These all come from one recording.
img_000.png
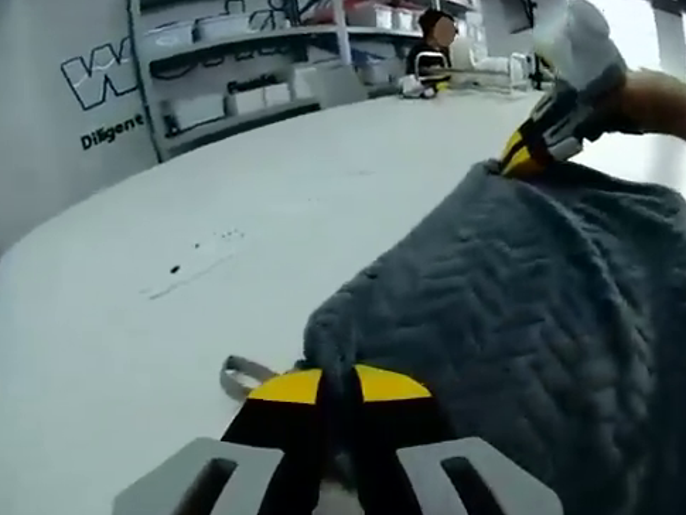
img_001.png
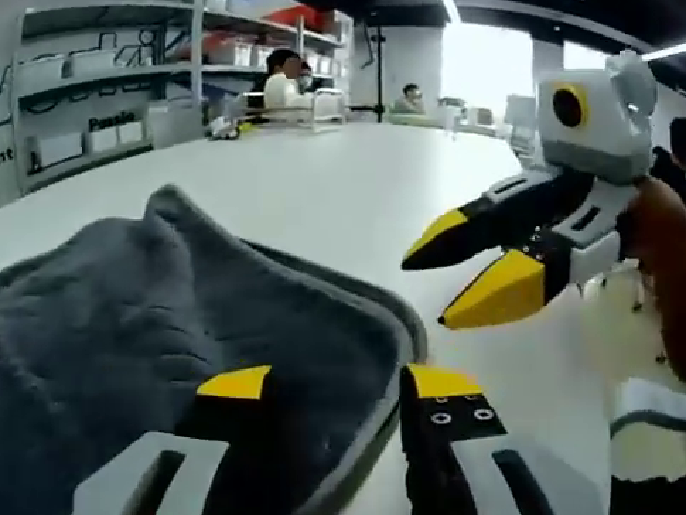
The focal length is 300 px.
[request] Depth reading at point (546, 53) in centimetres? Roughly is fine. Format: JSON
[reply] {"value_cm": 353}
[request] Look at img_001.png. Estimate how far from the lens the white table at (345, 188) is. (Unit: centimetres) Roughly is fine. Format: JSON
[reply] {"value_cm": 42}
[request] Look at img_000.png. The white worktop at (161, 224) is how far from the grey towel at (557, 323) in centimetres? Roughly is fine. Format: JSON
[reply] {"value_cm": 37}
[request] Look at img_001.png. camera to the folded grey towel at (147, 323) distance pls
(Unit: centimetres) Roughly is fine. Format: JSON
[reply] {"value_cm": 15}
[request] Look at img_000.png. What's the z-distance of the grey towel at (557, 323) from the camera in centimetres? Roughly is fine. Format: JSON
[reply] {"value_cm": 11}
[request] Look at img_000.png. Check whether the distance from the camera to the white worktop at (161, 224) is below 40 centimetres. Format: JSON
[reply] {"value": true}
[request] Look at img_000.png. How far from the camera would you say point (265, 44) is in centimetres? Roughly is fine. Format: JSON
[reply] {"value_cm": 212}
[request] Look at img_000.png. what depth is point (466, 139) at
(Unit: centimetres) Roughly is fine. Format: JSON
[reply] {"value_cm": 41}
